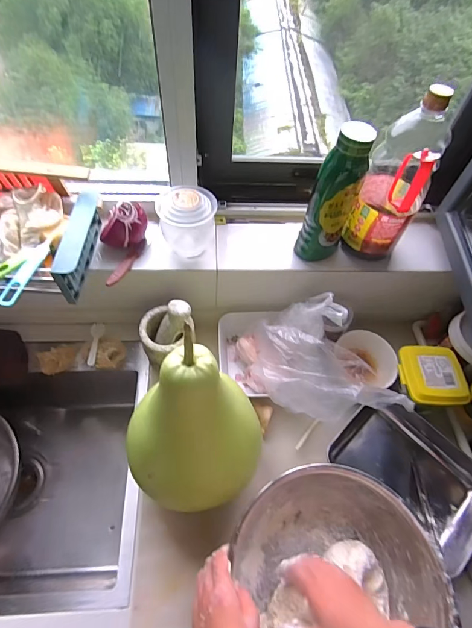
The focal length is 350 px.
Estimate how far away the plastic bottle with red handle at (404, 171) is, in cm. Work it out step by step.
Edges: (438, 83), (363, 257)
Real size ≈ 33.0 cm
Apparent size = √((438 − 363)² + (257 − 83)²) = 189 px
Depth = focal length × real size / apparent size = 350 × 33.0 / 189 = 61.1 cm
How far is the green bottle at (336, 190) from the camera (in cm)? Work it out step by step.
Edges: (362, 121), (307, 261)
Real size ≈ 26.4 cm
Apparent size = √((362 − 307)² + (261 − 121)²) = 150 px
Depth = focal length × real size / apparent size = 350 × 26.4 / 150 = 61.6 cm
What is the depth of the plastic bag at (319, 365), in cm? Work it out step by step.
Edges: (325, 293), (410, 410)
Real size ≈ 26.0 cm
Apparent size = √((410 − 325)² + (410 − 293)²) = 145 px
Depth = focal length × real size / apparent size = 350 × 26.0 / 145 = 62.8 cm
